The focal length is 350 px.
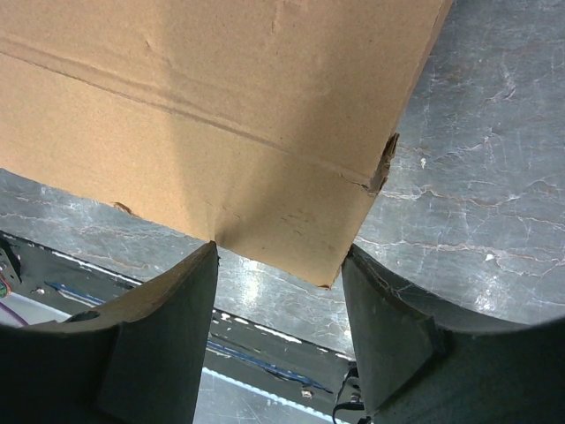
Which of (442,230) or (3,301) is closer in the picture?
(442,230)

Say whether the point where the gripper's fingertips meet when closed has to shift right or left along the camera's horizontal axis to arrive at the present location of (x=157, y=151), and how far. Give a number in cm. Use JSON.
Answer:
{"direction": "left", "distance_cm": 4.5}

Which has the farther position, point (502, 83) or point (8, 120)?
point (502, 83)

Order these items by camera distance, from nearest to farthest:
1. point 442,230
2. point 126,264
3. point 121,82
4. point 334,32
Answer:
point 334,32, point 121,82, point 442,230, point 126,264

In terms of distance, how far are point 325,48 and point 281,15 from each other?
1.5 cm

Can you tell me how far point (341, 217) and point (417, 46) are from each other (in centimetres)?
5.8

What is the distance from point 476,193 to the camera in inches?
7.82

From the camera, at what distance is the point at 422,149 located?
0.638ft

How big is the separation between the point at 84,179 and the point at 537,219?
0.238 m

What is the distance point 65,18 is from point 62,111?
35 mm

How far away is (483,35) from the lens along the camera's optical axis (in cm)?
15.7

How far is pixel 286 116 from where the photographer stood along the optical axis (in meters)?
0.108

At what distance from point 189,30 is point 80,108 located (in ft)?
0.185

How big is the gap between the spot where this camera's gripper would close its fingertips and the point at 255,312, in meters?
0.196

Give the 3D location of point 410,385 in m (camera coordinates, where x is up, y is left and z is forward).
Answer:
(-0.036, -0.027, 0.071)

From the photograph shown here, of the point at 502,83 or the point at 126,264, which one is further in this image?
the point at 126,264

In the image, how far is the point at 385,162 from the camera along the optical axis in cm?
11.0

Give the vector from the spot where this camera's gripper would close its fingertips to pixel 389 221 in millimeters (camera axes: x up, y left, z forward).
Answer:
(11, -72, 77)

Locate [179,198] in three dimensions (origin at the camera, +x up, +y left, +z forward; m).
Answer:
(0.006, 0.042, 0.140)

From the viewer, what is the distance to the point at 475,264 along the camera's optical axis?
0.225 meters

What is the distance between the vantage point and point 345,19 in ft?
0.295

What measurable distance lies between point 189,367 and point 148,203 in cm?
7.2

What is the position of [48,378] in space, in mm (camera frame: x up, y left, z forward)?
(-23, 32, 47)

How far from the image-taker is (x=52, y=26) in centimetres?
11.4

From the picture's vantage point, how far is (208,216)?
0.141 metres

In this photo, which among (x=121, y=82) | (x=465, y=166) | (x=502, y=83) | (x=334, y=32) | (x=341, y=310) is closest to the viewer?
(x=334, y=32)

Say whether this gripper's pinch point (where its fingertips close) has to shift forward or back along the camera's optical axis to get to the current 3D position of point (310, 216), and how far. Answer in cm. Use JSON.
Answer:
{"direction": "back", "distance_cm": 2.4}
